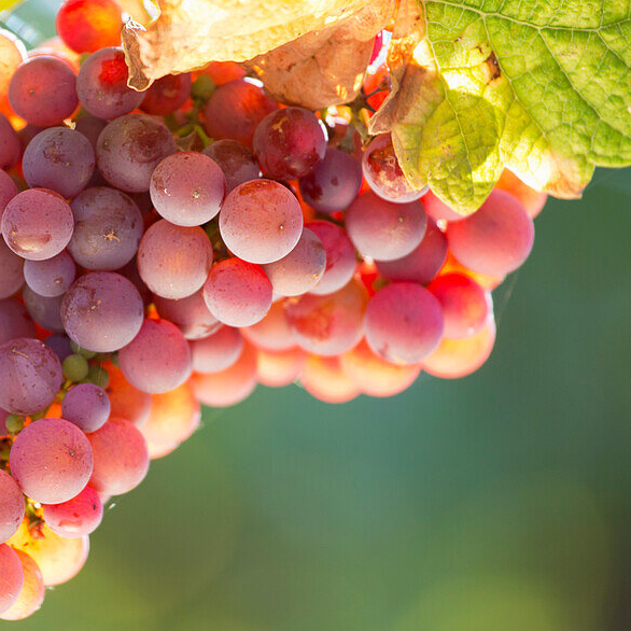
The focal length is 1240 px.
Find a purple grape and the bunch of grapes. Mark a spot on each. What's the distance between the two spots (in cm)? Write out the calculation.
Purple grape: pixel (132, 151), depth ≈ 19.7 cm
Bunch of grapes: pixel (85, 277), depth ≈ 20.0 cm
Offset across the image ≈ 2.1 cm
Depth offset = 20.0 − 19.7 = 0.3 cm
Straight-line distance = √(offset across the image² + depth offset²) = √(2.1² + 0.3²) = 2.1 cm
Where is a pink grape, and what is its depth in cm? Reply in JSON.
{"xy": [493, 236], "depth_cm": 22.1}
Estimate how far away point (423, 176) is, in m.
0.191
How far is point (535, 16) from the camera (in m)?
0.189
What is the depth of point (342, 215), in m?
0.218
